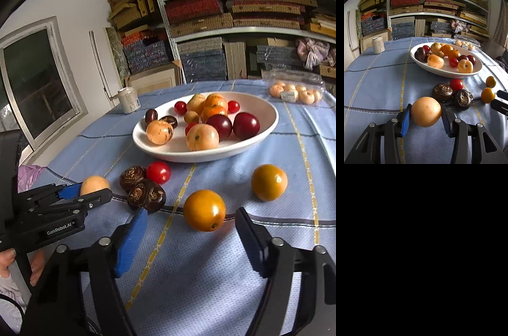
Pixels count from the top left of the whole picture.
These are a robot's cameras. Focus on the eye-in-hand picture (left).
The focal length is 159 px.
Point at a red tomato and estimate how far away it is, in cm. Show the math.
Location: (159, 172)
Opposite edges: (148, 166), (170, 177)
Span in the image = sqrt((170 - 148)**2 + (177 - 166)**2) = 25 px
Physical span ~ 3.2 cm
Distance = focal length * physical span / span in the image = 159 * 3.2 / 25 = 20.4 cm
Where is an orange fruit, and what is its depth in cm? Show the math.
Location: (205, 210)
Opposite edges: (183, 210), (226, 210)
Span in the image = 226 - 183 = 43 px
Physical span ~ 3.8 cm
Distance = focal length * physical span / span in the image = 159 * 3.8 / 43 = 14.1 cm
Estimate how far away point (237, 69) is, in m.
1.104
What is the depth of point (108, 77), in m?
1.259
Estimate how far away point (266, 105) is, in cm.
25.7
